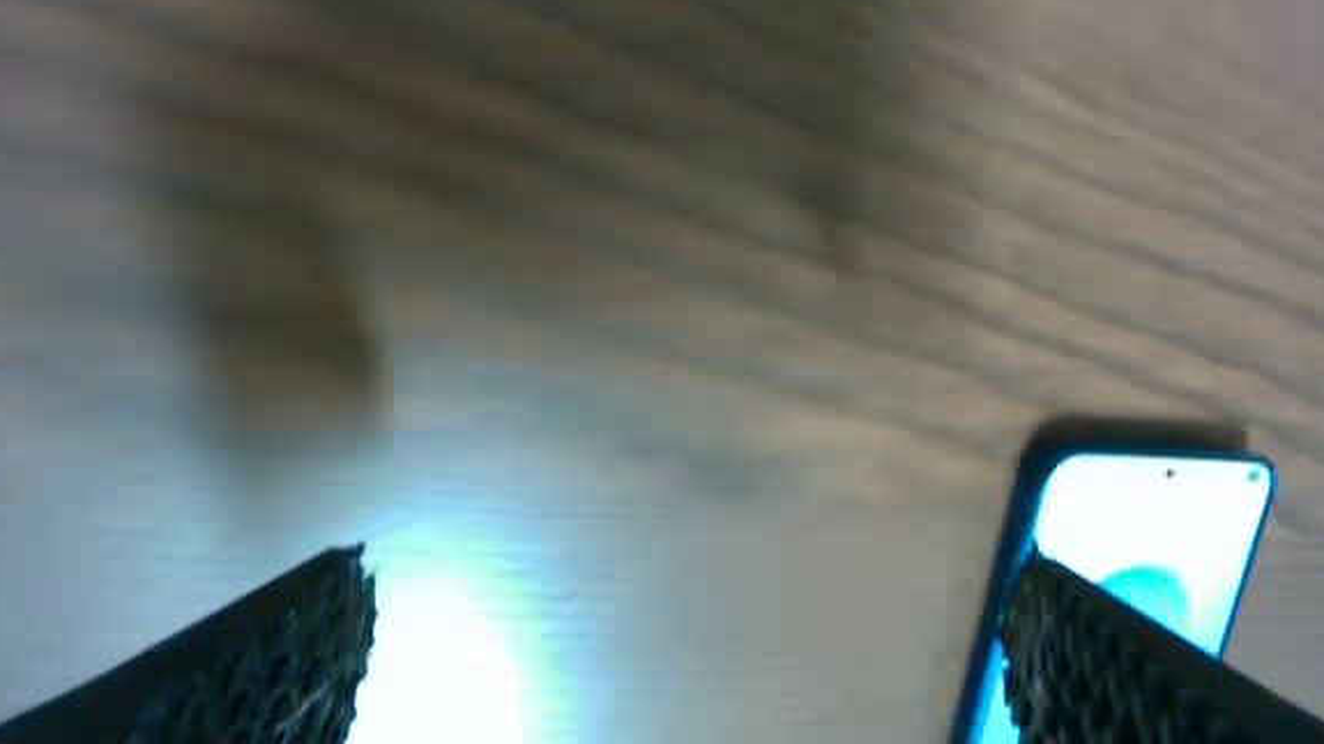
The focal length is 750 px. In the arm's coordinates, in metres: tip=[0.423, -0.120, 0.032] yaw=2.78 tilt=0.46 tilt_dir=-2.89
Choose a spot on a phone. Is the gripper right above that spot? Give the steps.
Phone: at (1147, 535)
Where the gripper would land: (610, 488)
Error right in the image ≈ 0.122 m
Error up in the image ≈ -0.025 m
Image right, in the arm's axes = (cos(yaw), sin(yaw)) = (cos(2.78), sin(2.78)) = (-0.935, 0.354)
Image up, in the arm's axes = (-sin(yaw), cos(yaw)) = (-0.354, -0.935)
Move = error right * image right + error up * image up = 0.122 * (-0.935, 0.354) + (-0.025) * (-0.354, -0.935) = (-0.105, 0.067) m
Goal = tip + move = (0.423, -0.120) + (-0.105, 0.067) = (0.318, -0.053) m
Distance to move = sqrt((-0.105)^2 + 0.067^2) = 0.125 m
Lined up (within 0.02 m)? 0.125 >= 0.02, so no
